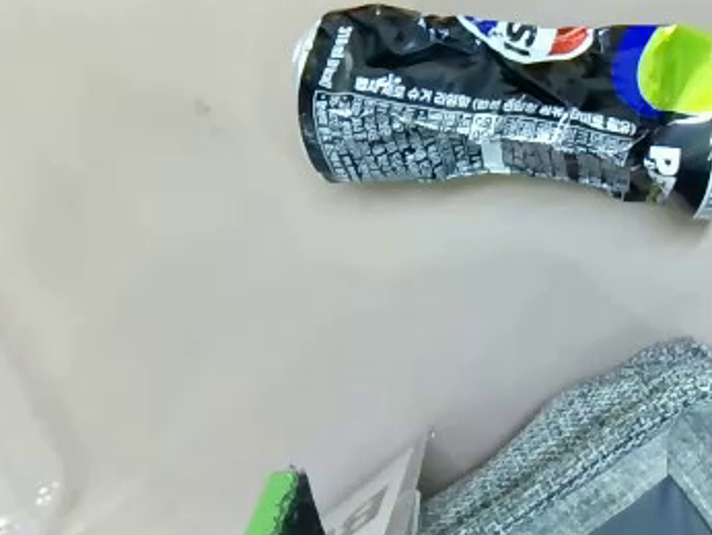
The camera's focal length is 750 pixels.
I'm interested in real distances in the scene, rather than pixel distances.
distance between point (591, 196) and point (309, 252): 4.0 in
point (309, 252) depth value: 10.5 in
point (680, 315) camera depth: 8.9 in
